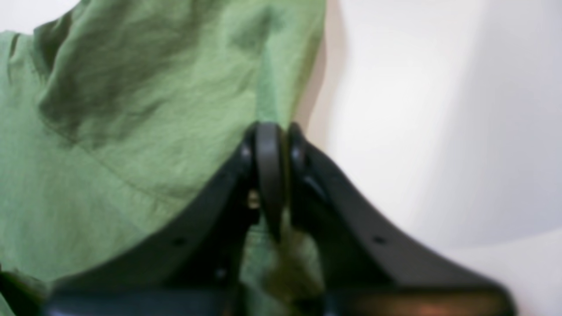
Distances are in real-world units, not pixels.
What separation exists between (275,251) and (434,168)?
82mm

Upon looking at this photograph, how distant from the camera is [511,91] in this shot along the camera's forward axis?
11.2cm

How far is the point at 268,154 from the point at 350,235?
41 millimetres

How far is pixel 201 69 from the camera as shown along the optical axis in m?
0.119

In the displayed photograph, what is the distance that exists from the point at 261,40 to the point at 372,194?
9.0 centimetres

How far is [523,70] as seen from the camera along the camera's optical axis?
0.370 feet

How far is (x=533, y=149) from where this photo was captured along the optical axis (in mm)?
111

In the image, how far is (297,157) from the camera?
0.302ft

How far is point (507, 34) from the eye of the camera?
0.373ft

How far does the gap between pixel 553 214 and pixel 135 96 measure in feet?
0.678

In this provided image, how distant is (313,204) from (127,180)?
3.60 inches

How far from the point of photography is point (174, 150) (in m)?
0.116

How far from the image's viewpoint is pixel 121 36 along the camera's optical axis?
0.114 m

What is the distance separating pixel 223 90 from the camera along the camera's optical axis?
11.8cm

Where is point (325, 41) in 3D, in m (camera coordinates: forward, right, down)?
(0.116, 0.021, -0.056)

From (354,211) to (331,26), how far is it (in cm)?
9.3

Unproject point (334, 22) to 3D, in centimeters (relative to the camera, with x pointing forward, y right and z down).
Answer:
(11.6, 2.6, -6.6)

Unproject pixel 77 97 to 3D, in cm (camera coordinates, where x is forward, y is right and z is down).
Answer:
(11.5, -9.8, -2.9)
